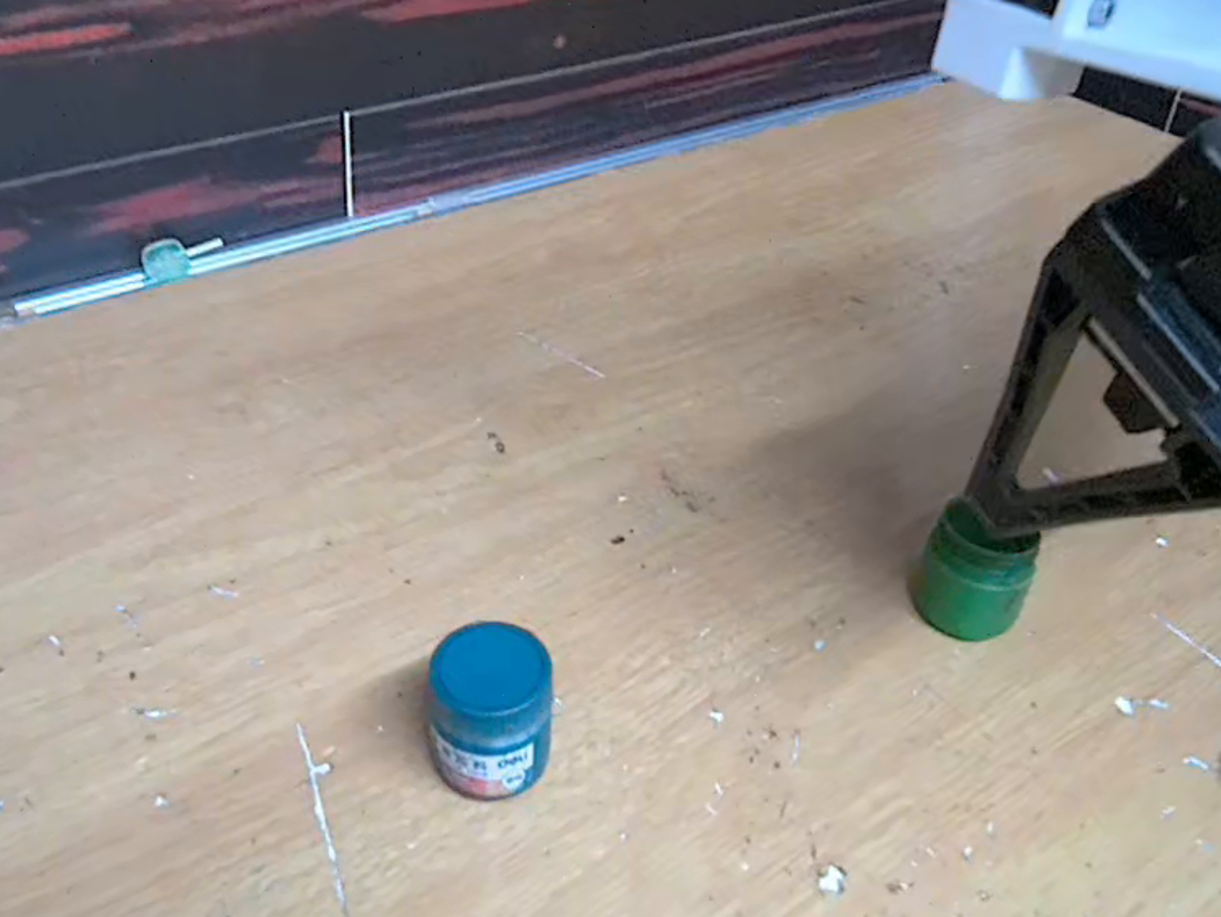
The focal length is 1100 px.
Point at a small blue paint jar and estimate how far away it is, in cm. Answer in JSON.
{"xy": [491, 664], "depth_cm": 29.4}
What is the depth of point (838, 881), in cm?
28.8
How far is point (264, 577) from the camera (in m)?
0.368
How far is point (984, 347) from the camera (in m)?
0.491
